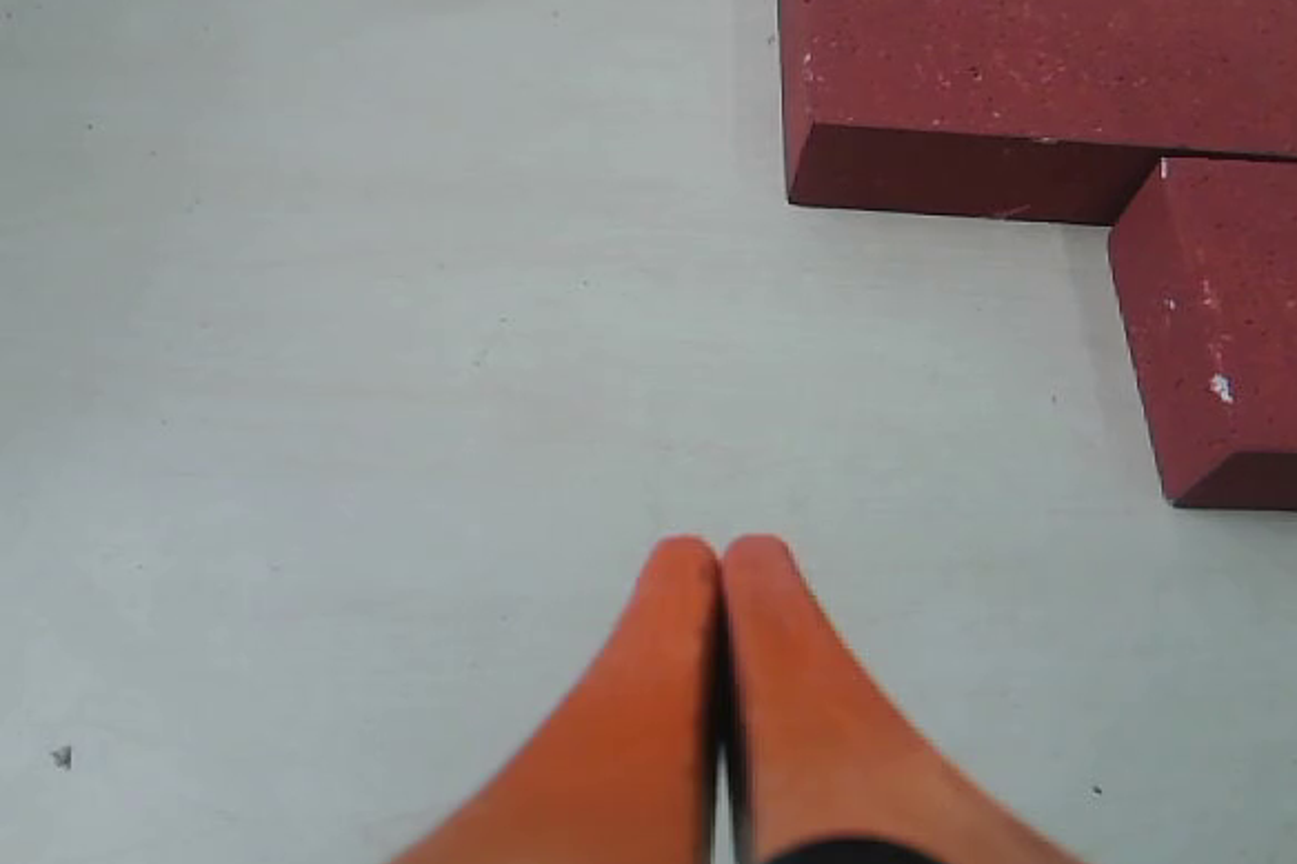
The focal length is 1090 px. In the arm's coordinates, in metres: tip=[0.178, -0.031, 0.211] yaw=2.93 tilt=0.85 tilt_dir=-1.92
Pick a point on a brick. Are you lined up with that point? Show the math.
Brick: at (1267, 276)
Spot straight below the gripper: (587, 802)
Offset right in the image ≈ 0.220 m
Offset up in the image ≈ 0.166 m
Image right, in the arm's axes = (cos(yaw), sin(yaw)) = (cos(2.93), sin(2.93)) = (-0.978, 0.210)
Image up, in the arm's axes = (-sin(yaw), cos(yaw)) = (-0.210, -0.978)
Move = offset right * image right + offset up * image up = 0.220 * (-0.978, 0.210) + 0.166 * (-0.210, -0.978) = (-0.250, -0.116) m
Target = tip + move = (0.178, -0.031) + (-0.250, -0.116) = (-0.072, -0.147) m
Distance to move = sqrt((-0.250)^2 + (-0.116)^2) = 0.276 m
Lined up (within 0.02 m)? 0.276 >= 0.02, so no
